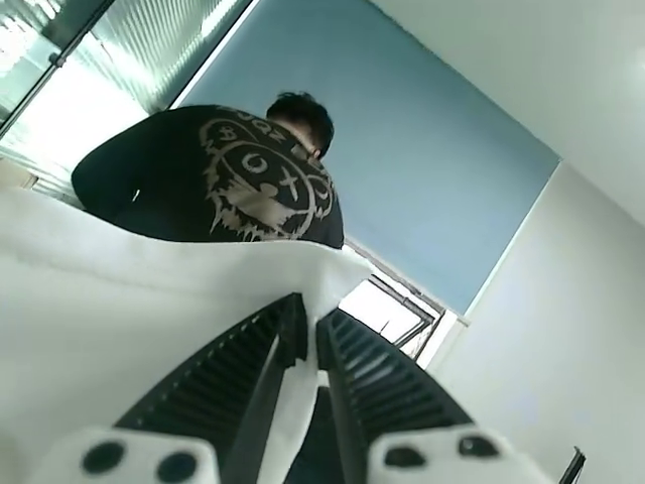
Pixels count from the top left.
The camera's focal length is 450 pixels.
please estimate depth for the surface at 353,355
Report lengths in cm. Somewhere near 10.4 centimeters.
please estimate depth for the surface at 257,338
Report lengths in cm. Somewhere near 11.4 centimeters.
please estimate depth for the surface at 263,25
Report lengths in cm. Somewhere near 217.6 centimeters.
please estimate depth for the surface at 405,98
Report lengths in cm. Somewhere near 234.5 centimeters.
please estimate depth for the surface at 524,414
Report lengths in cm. Somewhere near 258.4 centimeters.
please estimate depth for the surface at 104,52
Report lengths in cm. Somewhere near 146.8 centimeters.
